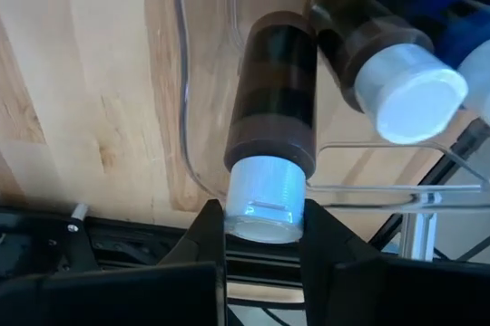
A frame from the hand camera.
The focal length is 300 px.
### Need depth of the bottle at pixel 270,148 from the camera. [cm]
9.8 cm

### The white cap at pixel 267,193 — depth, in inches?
3.6 in

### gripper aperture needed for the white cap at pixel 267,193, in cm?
2.5 cm

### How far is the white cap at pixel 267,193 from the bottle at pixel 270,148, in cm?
1.6 cm

